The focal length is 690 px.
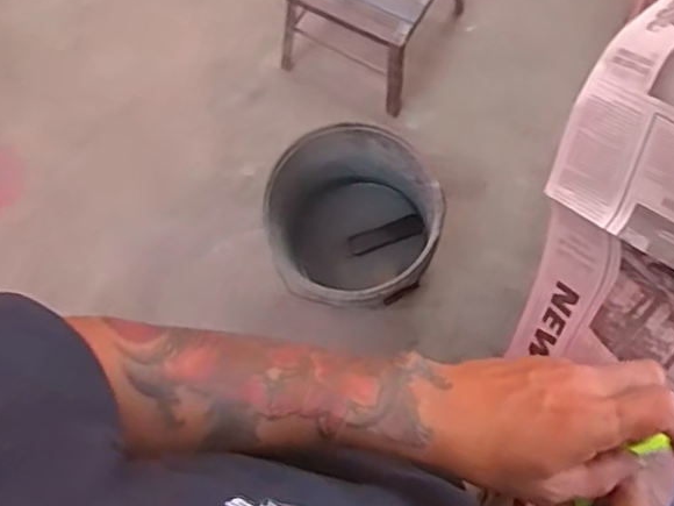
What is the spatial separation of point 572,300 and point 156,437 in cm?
43.7

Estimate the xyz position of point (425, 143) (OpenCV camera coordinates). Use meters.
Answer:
(0.204, -0.249, 1.510)

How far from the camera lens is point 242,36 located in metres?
1.664

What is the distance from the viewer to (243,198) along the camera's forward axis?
154.0cm

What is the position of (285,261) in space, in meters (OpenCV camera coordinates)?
(-0.084, 0.009, 1.218)

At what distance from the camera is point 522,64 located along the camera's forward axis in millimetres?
1395

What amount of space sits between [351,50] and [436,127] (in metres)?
0.264

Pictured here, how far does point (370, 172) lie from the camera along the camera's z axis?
4.108ft

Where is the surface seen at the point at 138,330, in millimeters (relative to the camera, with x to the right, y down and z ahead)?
(-100, 38, 374)

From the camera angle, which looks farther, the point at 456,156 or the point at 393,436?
the point at 456,156

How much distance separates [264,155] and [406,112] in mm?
332

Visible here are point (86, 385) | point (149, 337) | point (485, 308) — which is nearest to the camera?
point (86, 385)

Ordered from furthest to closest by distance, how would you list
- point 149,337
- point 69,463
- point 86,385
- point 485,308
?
1. point 485,308
2. point 149,337
3. point 86,385
4. point 69,463

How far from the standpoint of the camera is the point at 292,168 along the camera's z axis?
1.207 meters

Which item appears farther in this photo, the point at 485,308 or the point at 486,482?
the point at 485,308

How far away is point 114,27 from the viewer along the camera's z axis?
1.589 metres

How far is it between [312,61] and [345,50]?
3.20 inches

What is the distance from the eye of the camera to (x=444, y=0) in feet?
5.041

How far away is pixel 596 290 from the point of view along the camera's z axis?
625 millimetres

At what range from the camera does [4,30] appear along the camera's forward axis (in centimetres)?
159.6

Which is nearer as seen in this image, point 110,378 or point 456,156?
point 110,378

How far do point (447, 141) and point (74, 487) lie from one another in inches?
52.91
